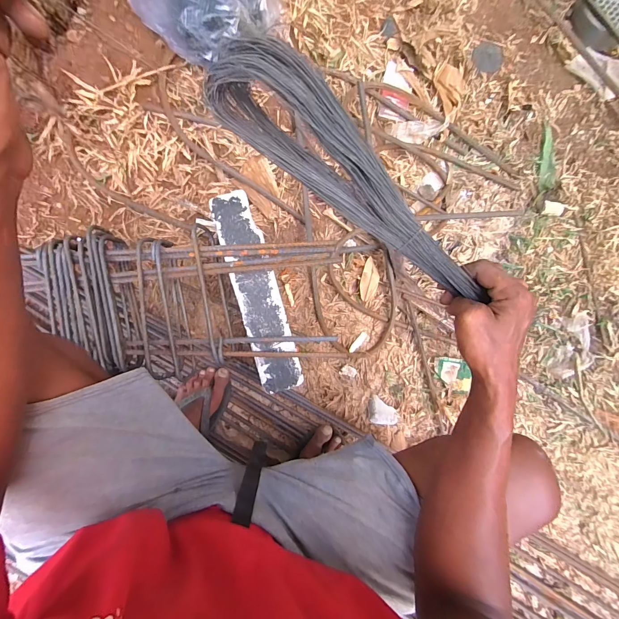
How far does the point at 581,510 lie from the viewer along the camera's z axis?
0.759 metres

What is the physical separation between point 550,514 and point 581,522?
55.7 cm

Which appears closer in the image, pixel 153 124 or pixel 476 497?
pixel 476 497

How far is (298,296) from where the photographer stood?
0.784 meters

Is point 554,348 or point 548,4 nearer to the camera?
point 554,348

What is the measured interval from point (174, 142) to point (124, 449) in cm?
61.5

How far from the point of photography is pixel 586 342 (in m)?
0.775

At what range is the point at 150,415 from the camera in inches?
16.89

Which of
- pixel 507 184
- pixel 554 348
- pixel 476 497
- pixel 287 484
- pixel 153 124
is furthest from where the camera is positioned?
pixel 507 184

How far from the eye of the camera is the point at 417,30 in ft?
2.708

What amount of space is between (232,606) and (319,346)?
567mm

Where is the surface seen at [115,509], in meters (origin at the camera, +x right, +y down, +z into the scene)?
(-0.233, 0.239, 0.386)

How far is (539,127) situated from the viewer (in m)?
0.865

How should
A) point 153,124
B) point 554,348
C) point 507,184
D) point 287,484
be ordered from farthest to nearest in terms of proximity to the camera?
point 507,184 > point 554,348 > point 153,124 > point 287,484

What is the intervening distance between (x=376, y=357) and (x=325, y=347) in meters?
0.128

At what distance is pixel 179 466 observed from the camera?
457mm

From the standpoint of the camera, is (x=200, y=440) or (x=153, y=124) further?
(x=153, y=124)

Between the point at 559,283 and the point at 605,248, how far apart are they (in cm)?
15.8

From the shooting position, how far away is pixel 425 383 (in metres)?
0.815

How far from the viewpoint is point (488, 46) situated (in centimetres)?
86.7

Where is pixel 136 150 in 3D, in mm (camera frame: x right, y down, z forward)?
(-373, -343, 696)

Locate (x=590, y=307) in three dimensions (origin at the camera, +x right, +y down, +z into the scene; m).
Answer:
(0.691, -0.005, 0.793)

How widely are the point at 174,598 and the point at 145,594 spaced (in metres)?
0.021
